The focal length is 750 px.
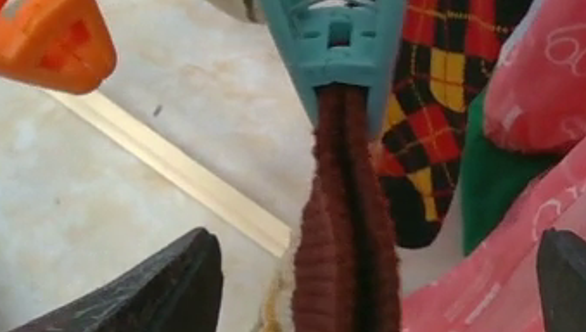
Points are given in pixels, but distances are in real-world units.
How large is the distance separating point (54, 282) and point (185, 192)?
10.3 centimetres

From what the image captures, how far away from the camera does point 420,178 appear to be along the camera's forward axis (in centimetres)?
44.0

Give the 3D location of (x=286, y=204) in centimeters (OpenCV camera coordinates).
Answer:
(-0.3, 2.8, 54.6)

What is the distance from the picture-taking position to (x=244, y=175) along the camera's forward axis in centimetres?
55.8

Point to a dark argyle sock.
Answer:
(439, 49)

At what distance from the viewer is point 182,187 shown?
21.53 inches

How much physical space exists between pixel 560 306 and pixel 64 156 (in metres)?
0.489

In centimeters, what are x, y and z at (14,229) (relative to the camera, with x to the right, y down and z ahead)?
(-18.6, 4.2, 54.0)

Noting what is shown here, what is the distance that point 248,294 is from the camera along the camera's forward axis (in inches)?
20.24

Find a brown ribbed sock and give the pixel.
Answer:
(344, 274)

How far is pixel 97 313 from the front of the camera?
10.2 centimetres

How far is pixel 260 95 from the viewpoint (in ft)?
1.942

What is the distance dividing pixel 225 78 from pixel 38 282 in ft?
0.657

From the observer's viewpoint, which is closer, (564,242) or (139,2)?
(564,242)

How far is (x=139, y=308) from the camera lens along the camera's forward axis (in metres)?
0.106

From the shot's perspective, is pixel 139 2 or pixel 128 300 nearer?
pixel 128 300

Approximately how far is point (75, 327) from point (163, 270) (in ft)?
0.078

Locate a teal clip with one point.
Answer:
(336,14)

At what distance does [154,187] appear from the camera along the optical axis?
554 mm
